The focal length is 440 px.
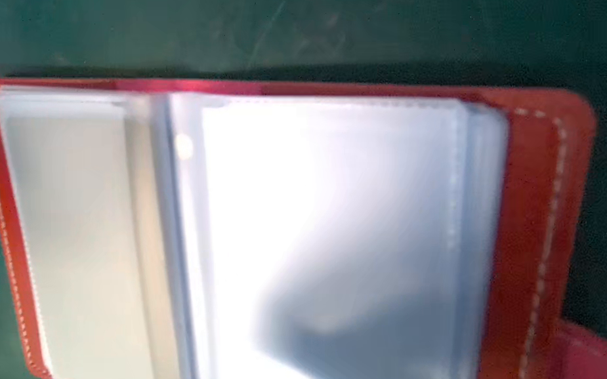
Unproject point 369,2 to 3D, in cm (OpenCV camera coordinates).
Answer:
(1.2, -3.4, 8.9)

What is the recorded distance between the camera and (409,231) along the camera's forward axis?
90mm

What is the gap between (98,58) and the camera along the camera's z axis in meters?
0.113

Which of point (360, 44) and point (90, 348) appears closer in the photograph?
point (360, 44)

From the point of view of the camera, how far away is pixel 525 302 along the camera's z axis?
89mm

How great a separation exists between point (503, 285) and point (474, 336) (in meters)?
0.011

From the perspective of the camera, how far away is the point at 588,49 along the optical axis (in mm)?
81

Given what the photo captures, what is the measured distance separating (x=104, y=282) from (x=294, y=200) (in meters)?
0.067

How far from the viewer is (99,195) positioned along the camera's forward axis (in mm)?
114

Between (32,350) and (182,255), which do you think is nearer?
(182,255)

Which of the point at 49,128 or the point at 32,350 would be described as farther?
the point at 32,350

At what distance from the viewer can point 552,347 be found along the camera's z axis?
3.54 inches

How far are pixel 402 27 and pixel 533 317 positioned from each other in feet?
0.181

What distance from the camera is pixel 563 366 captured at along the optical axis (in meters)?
0.092

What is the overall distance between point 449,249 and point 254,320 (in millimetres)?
48

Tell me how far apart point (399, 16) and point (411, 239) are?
0.130ft

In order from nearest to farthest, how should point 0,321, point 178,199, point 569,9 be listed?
1. point 569,9
2. point 178,199
3. point 0,321

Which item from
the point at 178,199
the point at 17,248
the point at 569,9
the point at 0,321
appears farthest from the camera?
the point at 0,321

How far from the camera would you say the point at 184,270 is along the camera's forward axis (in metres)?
0.112

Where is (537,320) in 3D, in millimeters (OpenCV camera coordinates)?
(41, 22, 89)

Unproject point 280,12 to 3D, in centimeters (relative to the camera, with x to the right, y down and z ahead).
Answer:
(-0.6, -3.5, 9.4)

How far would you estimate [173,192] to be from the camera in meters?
0.107

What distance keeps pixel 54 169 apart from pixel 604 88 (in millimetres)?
126
